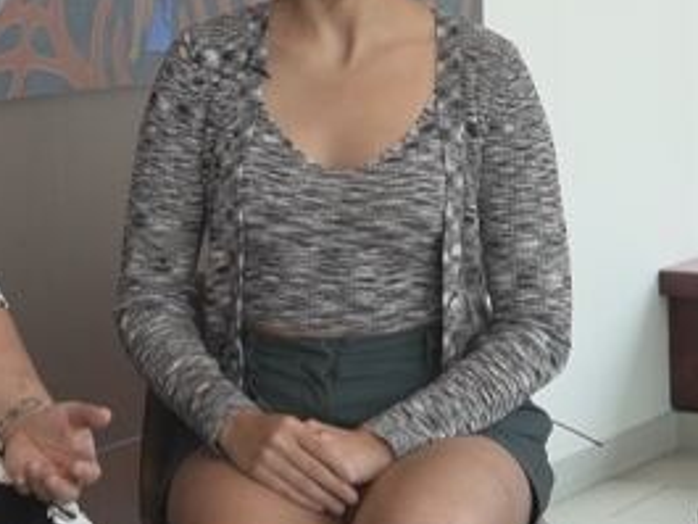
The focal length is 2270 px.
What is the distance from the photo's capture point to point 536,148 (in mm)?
2690

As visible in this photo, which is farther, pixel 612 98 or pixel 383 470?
pixel 612 98

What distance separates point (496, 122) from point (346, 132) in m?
0.18

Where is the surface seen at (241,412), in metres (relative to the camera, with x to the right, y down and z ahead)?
(-0.12, 0.17, 2.57)

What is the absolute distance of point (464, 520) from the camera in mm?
2470

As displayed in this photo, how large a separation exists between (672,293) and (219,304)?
3156 mm

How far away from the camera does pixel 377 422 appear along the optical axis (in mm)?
2567

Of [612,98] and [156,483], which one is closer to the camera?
[156,483]

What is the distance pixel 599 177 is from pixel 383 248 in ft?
9.10

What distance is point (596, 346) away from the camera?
5.39 meters

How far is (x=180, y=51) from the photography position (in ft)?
9.00

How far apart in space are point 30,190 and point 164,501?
94cm

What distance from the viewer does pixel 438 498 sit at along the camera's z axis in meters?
2.47

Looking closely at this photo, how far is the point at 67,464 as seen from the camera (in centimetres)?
228

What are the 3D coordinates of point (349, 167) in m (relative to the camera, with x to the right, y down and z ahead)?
(0.00, -0.11, 2.66)

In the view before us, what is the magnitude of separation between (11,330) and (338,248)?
1.43ft

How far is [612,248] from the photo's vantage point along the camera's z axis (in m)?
5.45

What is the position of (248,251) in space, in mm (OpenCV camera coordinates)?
(-118, -12, 2683)

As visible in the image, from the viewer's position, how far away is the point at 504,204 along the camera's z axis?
267 centimetres

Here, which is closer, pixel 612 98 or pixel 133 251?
pixel 133 251

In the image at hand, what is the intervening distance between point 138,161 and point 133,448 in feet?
3.42
